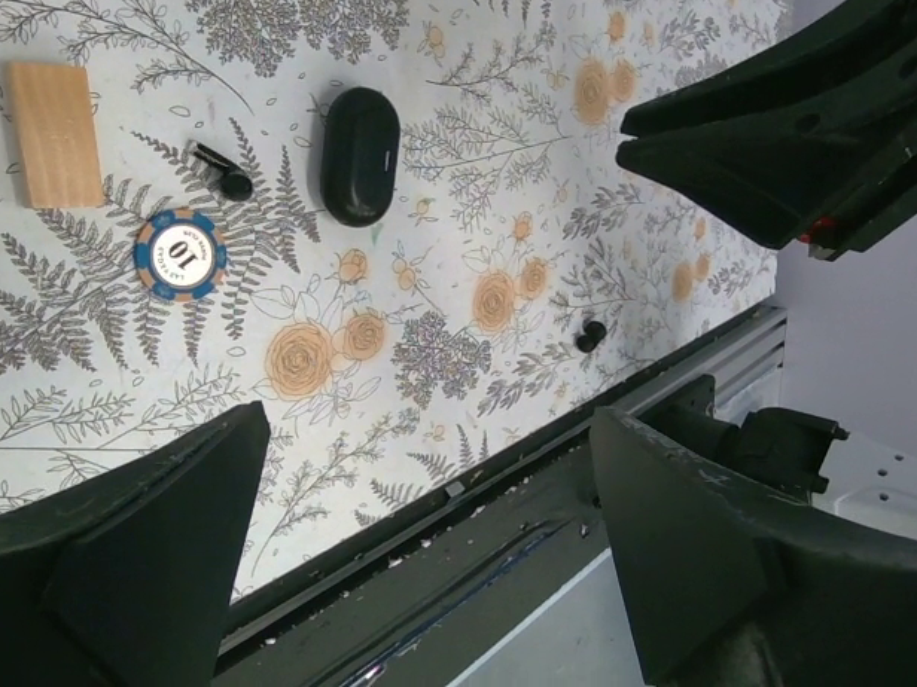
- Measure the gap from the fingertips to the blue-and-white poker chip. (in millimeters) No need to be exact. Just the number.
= 175
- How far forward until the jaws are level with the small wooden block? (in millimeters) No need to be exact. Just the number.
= 131
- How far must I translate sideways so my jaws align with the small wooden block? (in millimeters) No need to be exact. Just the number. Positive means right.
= -135
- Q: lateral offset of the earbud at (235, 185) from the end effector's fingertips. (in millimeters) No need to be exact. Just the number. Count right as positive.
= -84
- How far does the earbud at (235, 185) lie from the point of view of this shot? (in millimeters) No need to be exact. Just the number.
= 276
